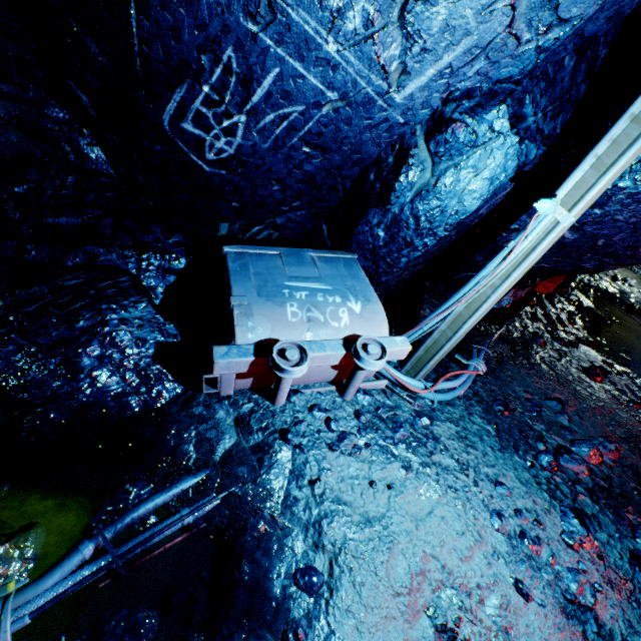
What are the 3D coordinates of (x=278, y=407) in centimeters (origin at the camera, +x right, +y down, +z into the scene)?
(-34, 70, 261)

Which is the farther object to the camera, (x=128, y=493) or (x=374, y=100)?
(x=374, y=100)

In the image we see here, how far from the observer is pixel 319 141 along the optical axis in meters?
2.55

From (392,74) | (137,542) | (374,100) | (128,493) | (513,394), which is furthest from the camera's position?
(513,394)

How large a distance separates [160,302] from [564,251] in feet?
13.3

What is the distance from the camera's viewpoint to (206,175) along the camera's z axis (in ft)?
9.29

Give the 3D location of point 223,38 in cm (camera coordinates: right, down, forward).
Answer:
(-55, -160, 182)

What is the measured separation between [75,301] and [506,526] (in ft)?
11.9

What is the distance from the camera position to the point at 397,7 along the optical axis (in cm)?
175

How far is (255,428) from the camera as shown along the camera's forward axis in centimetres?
242

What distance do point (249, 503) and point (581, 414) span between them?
4.21 metres

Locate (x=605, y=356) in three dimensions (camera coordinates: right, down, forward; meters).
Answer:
(5.44, 0.68, 6.12)

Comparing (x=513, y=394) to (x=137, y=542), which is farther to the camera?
(x=513, y=394)

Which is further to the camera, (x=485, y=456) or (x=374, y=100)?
(x=485, y=456)

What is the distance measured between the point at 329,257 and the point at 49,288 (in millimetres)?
2277

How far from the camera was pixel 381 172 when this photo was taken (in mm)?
2740

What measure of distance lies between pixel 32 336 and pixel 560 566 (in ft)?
13.3

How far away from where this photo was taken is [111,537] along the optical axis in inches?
68.6

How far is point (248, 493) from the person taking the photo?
2.07 m

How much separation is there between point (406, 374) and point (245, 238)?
7.43ft

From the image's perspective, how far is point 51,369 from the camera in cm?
214

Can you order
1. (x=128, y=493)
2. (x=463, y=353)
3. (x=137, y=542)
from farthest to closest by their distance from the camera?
1. (x=463, y=353)
2. (x=128, y=493)
3. (x=137, y=542)

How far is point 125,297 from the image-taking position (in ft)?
8.27
